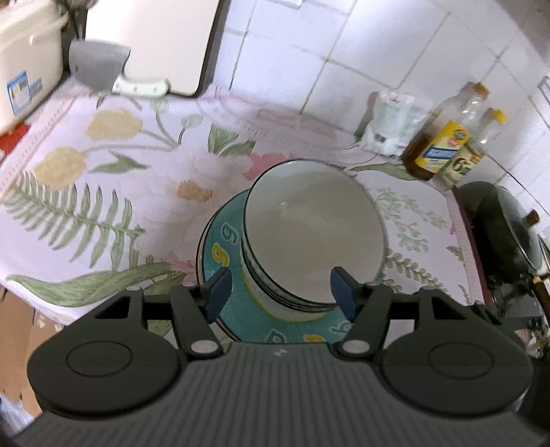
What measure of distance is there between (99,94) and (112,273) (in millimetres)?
344

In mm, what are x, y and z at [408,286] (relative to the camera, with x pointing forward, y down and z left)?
(351, 99, -203)

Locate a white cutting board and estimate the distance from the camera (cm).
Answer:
(155, 39), 32.3 cm

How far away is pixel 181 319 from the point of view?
75 millimetres

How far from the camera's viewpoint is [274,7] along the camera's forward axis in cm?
31.8

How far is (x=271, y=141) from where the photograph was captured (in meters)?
0.418

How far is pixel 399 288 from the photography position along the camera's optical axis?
0.344 meters

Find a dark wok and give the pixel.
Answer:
(507, 229)

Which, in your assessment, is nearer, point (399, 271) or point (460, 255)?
point (399, 271)

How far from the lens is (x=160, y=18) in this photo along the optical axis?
0.295 m

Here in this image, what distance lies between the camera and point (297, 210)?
7.63 inches

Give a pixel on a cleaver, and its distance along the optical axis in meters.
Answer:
(103, 67), 0.339 meters

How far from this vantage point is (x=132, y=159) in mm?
317

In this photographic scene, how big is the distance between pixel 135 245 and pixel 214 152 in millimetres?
182

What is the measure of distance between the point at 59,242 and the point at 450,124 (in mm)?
662

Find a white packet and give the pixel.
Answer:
(390,123)

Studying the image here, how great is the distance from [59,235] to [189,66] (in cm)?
33.6

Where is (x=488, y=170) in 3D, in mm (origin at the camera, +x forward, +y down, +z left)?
(529, -141, -601)

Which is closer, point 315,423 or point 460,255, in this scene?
point 315,423

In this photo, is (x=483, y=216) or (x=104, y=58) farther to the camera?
(x=483, y=216)

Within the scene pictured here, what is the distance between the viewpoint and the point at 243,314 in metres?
0.235
